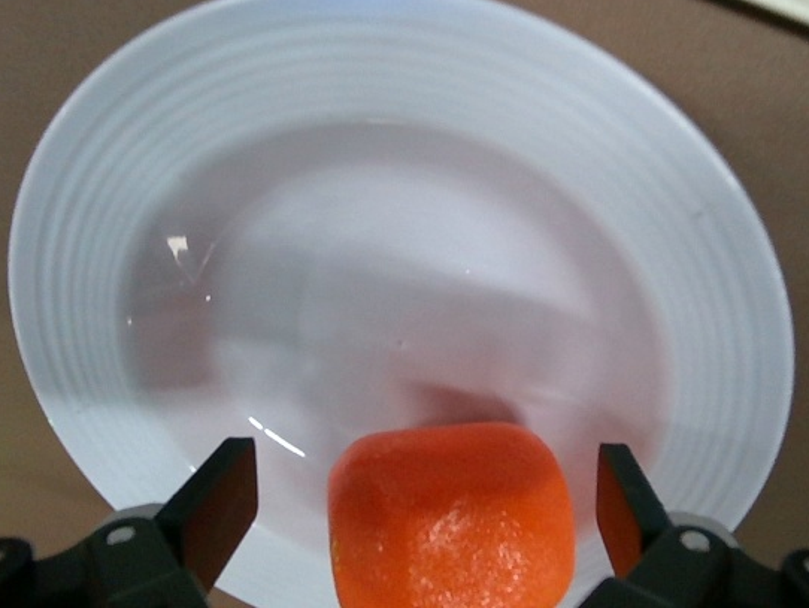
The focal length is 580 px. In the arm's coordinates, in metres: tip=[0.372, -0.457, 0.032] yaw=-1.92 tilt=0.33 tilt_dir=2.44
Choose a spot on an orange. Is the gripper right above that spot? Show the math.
Orange: pixel (451, 517)
Going straight down, the gripper lands at: (428, 474)
Error right in the image: about 0.009 m
Error up in the image: about 0.007 m (measured in the arm's xy plane; from this camera angle, the point appears below the landing spot)
Image right, in the arm's axes = (cos(yaw), sin(yaw)) = (cos(-1.92), sin(-1.92)) = (-0.342, -0.940)
Image up, in the arm's axes = (-sin(yaw), cos(yaw)) = (0.940, -0.342)
Move = error right * image right + error up * image up = 0.009 * (-0.342, -0.940) + 0.007 * (0.940, -0.342) = (0.004, -0.011) m
Goal = tip + move = (0.372, -0.457) + (0.004, -0.011) = (0.376, -0.468) m
Distance to move = sqrt(0.004^2 + (-0.011)^2) = 0.012 m
Lined up (within 0.02 m)? 0.012 < 0.02, so yes
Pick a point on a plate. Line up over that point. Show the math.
Plate: pixel (335, 211)
Going straight down, the gripper lands at: (428, 474)
Error right in the image: about -0.028 m
Error up in the image: about 0.071 m
Image right, in the arm's axes = (cos(yaw), sin(yaw)) = (cos(-1.92), sin(-1.92)) = (-0.342, -0.940)
Image up, in the arm's axes = (-sin(yaw), cos(yaw)) = (0.940, -0.342)
Move = error right * image right + error up * image up = -0.028 * (-0.342, -0.940) + 0.071 * (0.940, -0.342) = (0.076, 0.002) m
Goal = tip + move = (0.372, -0.457) + (0.076, 0.002) = (0.448, -0.455) m
Distance to move = sqrt(0.076^2 + 0.002^2) = 0.076 m
Lined up before the move (within 0.02 m)? 0.076 >= 0.02, so no
